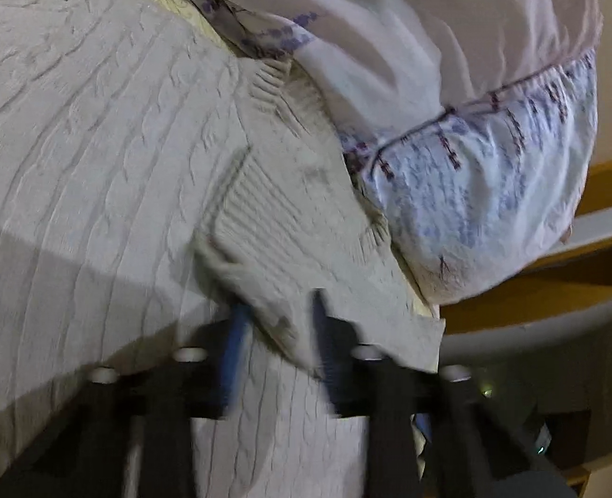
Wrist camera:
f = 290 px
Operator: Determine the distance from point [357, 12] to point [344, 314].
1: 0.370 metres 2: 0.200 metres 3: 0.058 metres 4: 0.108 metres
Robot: 2
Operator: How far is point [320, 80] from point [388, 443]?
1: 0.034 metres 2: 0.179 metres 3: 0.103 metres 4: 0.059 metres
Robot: 2
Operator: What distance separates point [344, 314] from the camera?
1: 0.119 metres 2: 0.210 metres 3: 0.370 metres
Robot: 2
